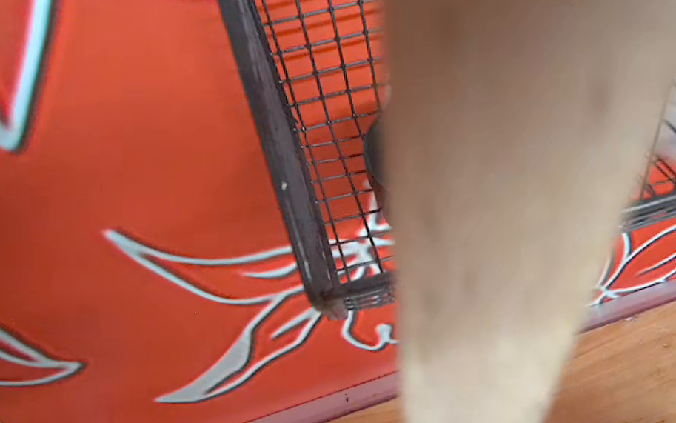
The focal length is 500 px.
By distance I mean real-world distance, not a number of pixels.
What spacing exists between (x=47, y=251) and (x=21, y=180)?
4.7 centimetres

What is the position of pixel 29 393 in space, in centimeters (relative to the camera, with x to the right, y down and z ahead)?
(-20.9, 12.2, 39.5)

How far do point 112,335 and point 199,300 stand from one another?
0.061 meters

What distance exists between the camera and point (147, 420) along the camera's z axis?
439 millimetres

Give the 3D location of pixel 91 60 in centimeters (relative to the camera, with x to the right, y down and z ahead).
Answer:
(-10.9, -6.4, 26.5)

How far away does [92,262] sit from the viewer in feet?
1.100

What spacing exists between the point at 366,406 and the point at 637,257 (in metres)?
0.288

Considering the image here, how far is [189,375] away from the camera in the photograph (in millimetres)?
415

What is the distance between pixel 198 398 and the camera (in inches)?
17.14

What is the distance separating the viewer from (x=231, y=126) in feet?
0.968

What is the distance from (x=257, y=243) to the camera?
0.348 m

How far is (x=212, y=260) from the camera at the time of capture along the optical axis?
35.1 cm

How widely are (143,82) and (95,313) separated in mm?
161

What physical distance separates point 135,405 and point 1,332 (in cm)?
11.1

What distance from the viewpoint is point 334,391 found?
0.462 metres

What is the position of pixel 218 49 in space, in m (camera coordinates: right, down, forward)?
(-0.055, -0.074, 0.270)

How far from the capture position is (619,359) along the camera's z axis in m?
0.404
